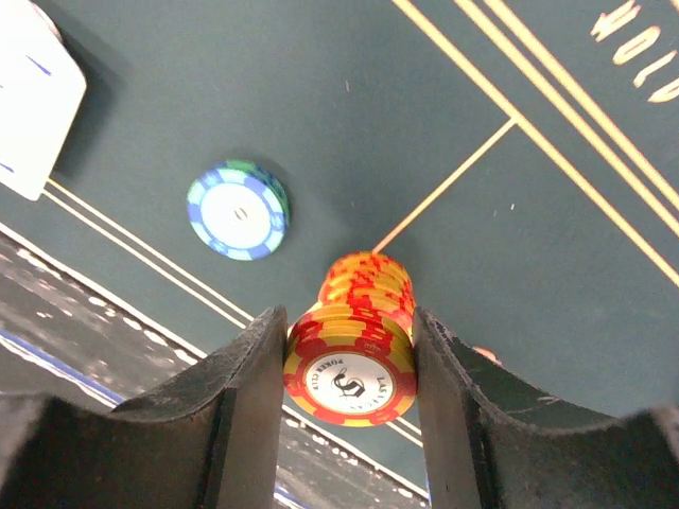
The z-distance from the camera to the surface at (x=219, y=376) is 8.9 cm.
The actual distance between the surface at (x=363, y=203) and the surface at (x=334, y=105) is close to 4.1 cm.
The distance from the camera to the surface at (x=397, y=202) is 18.8 cm.
Looking through the camera, the surface at (x=413, y=178) is about 18.2 cm away.
In this photo, of the surface at (x=351, y=356) and the surface at (x=363, y=203), the one closer to the camera is the surface at (x=351, y=356).
Between the surface at (x=334, y=105) and the surface at (x=210, y=313), the one that lies farther from the camera is the surface at (x=210, y=313).
